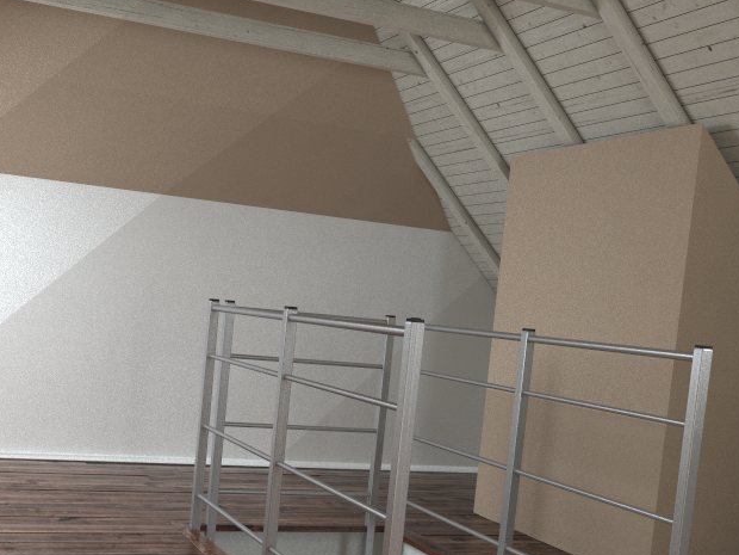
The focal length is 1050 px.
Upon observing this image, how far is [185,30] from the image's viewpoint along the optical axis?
14.0 feet

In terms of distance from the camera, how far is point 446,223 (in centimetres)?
566

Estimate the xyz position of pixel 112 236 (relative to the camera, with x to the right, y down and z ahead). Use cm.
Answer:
(-121, -19, 494)

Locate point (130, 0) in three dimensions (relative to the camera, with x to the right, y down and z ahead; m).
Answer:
(-0.93, -1.06, 4.16)

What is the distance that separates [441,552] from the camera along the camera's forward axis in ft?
12.1

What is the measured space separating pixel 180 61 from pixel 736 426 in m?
2.74

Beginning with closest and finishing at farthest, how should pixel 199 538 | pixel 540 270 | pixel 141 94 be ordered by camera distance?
pixel 199 538
pixel 540 270
pixel 141 94

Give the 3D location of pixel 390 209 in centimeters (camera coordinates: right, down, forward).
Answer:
(10, -34, 550)

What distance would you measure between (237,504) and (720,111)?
231cm

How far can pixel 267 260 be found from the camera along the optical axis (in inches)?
208

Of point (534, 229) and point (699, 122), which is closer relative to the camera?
point (699, 122)

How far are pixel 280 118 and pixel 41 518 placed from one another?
88.3 inches

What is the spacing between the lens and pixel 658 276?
3.65m

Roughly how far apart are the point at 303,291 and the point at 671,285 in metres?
2.22

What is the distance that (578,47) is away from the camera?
12.7 feet

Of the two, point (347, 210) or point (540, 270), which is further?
point (347, 210)

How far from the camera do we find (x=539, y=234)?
4330 mm

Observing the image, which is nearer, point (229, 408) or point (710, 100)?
point (710, 100)

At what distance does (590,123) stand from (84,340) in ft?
8.11

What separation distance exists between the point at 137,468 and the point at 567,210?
226cm

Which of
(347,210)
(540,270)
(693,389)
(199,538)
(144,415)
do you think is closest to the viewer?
(693,389)

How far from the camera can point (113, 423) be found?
495 centimetres

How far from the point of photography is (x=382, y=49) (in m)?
4.61
